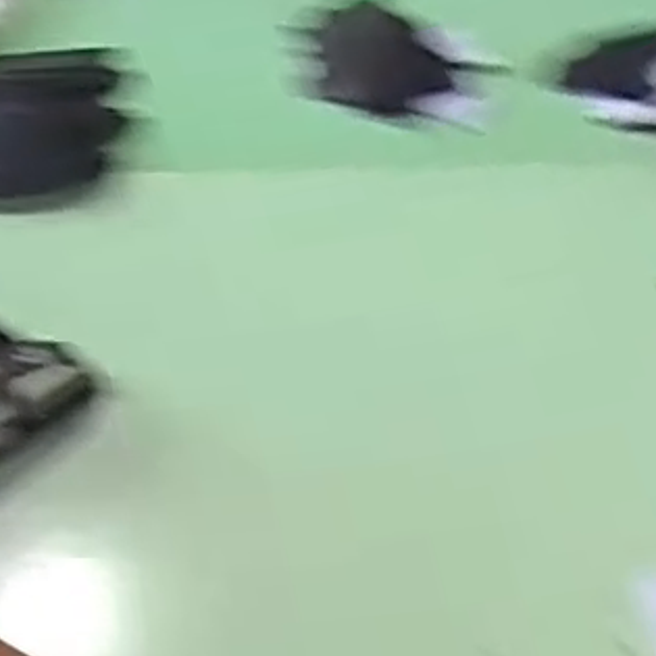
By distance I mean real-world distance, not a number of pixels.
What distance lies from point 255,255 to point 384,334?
128mm

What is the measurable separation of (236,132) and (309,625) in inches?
16.46

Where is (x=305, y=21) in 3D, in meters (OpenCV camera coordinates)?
(-0.020, -0.270, 1.237)

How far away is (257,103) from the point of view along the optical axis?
1181mm

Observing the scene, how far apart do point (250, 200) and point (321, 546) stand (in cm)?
29.8

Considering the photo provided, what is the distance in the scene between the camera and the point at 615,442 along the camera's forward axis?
46.57 inches

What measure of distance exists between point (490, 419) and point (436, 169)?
215 mm

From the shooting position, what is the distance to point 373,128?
119.6cm

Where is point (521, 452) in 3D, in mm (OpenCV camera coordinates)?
(161, 104, 1196)

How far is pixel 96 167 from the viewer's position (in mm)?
1142

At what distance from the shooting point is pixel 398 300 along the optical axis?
1.188 m

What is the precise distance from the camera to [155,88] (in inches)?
46.12

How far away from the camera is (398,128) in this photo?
1200 millimetres

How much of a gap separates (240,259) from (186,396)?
124 millimetres

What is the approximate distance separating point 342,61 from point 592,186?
23.6 cm

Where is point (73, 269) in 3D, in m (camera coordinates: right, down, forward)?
(-0.204, -0.047, 1.126)

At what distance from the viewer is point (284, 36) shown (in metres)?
1.237

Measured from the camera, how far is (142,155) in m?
1.143
